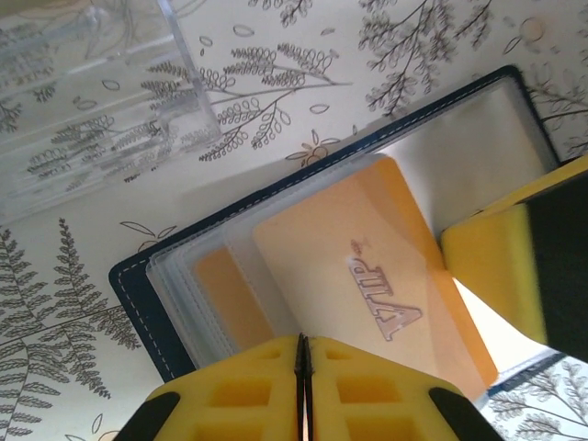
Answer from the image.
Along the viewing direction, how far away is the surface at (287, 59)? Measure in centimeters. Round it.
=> Estimated at 12 cm.
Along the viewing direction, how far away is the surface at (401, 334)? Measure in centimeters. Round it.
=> Estimated at 11 cm.
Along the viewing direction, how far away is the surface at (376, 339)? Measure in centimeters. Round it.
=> Estimated at 11 cm.
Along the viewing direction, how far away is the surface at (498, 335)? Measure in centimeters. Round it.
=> Estimated at 13 cm.
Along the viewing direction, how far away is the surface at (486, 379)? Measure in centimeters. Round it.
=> Estimated at 12 cm.
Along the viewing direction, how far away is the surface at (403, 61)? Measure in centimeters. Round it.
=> Estimated at 13 cm.
